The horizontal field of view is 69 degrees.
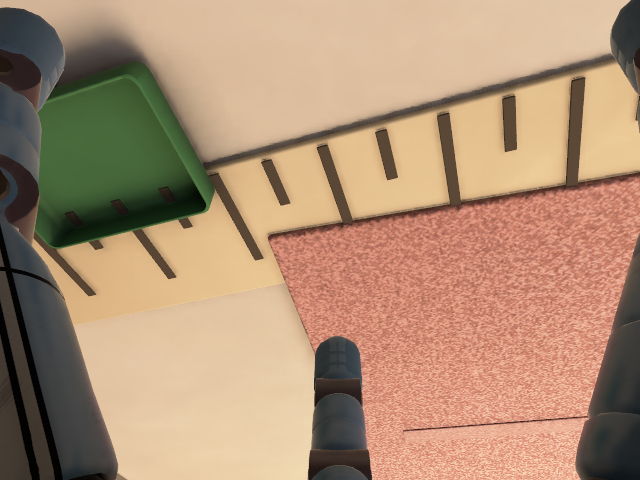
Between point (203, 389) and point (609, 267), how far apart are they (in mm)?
541

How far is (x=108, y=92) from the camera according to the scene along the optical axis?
367 millimetres

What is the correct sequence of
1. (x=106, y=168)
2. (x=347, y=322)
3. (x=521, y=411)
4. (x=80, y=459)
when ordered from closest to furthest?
(x=80, y=459) < (x=106, y=168) < (x=347, y=322) < (x=521, y=411)

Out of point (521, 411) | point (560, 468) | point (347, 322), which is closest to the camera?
point (347, 322)

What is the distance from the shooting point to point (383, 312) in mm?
531

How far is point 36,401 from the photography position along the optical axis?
52 millimetres

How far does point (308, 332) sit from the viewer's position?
558mm

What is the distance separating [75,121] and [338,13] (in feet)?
0.756

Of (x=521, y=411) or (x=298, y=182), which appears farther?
(x=521, y=411)

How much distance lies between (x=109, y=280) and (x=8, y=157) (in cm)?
47.8

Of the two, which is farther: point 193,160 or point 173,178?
point 173,178

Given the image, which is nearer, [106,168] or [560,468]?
[106,168]

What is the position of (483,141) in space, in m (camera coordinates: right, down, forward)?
(0.137, -0.083, 0.391)

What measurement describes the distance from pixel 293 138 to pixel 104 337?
0.383 meters

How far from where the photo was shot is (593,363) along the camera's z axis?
593 mm

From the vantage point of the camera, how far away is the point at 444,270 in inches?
19.08

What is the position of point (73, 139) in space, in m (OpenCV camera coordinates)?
(-0.209, -0.085, 0.396)

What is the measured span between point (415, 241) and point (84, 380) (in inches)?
16.43

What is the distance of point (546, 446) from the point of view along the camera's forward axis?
749 mm

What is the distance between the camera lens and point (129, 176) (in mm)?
419

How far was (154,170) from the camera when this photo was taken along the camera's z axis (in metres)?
0.414

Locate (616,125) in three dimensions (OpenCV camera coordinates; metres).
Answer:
(0.242, -0.093, 0.380)

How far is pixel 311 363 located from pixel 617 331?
591 mm
